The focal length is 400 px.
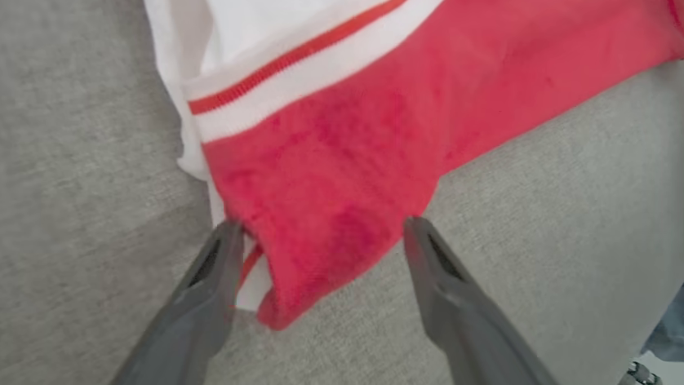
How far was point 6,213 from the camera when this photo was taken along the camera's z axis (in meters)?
0.11

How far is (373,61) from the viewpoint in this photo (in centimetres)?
14.6

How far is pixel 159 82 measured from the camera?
0.14 meters

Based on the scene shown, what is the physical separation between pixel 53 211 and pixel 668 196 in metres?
0.39

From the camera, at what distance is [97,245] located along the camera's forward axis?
120 millimetres

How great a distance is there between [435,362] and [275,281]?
9.1 cm

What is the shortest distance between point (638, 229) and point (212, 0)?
29.8 cm

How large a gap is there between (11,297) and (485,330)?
0.410 ft

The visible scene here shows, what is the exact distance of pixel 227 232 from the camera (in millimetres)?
101

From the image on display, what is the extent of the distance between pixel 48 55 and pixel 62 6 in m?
0.02

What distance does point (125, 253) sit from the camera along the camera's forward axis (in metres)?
0.12

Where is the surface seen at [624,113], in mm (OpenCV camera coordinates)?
(201, -56, 285)

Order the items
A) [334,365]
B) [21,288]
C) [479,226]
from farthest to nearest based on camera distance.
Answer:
[479,226] → [334,365] → [21,288]

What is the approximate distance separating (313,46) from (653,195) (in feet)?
0.94

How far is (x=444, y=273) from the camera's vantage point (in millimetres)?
86

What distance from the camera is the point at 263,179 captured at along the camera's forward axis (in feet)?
0.42

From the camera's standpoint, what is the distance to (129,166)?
0.13 m

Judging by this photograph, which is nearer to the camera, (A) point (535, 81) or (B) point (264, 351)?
(B) point (264, 351)

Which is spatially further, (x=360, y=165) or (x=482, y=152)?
(x=482, y=152)

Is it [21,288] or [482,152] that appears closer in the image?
[21,288]

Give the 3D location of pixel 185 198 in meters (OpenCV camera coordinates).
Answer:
(-0.053, 0.002, 0.134)

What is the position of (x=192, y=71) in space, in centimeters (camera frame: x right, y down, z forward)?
(-4.9, -4.0, 13.0)

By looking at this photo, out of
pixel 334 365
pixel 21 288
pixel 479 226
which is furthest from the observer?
pixel 479 226
